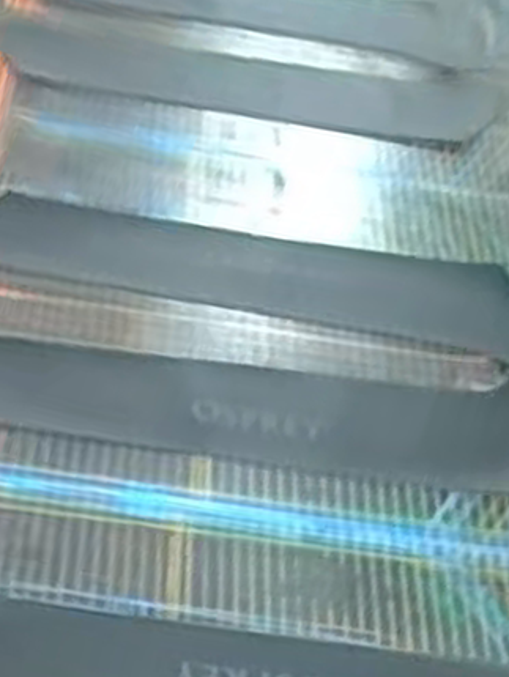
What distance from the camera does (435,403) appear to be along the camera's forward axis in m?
0.960

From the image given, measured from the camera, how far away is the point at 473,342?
1.009 m

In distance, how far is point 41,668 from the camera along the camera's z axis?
72.2 centimetres

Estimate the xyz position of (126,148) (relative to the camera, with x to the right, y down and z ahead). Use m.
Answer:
(-0.114, -0.166, 1.136)

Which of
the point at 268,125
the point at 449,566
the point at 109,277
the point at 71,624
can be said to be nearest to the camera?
the point at 71,624

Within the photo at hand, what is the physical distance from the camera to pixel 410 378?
97.5 cm

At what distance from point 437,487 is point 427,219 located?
0.997 ft

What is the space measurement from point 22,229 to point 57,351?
0.426ft

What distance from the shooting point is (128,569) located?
790 millimetres

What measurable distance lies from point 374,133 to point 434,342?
0.267 m

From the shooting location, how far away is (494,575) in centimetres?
83.8

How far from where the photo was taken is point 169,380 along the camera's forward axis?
915 mm

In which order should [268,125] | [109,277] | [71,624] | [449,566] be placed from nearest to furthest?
[71,624] → [449,566] → [109,277] → [268,125]

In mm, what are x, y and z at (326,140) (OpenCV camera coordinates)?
(62, -172, 1157)

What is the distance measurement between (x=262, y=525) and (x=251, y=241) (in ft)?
0.975

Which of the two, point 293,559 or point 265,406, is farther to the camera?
point 265,406

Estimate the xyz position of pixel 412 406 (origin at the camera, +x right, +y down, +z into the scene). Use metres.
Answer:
(0.116, 0.052, 0.949)

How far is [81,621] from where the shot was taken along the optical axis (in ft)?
2.476

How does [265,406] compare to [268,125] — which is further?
[268,125]

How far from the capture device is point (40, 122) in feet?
3.732

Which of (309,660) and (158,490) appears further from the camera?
(158,490)

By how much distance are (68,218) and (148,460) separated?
274 mm

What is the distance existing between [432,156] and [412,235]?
119 millimetres
